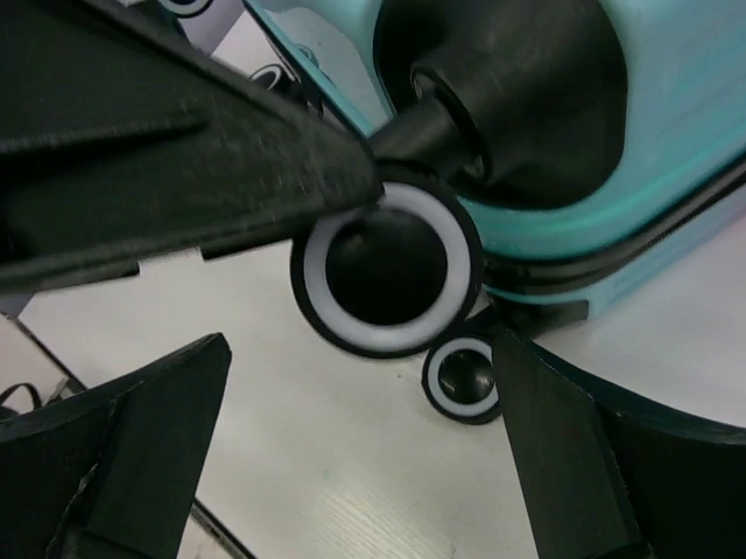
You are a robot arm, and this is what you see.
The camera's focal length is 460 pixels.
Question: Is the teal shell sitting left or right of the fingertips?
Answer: right

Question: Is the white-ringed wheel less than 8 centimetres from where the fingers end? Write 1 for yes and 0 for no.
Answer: 1

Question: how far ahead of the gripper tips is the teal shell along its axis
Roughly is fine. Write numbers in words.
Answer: five centimetres

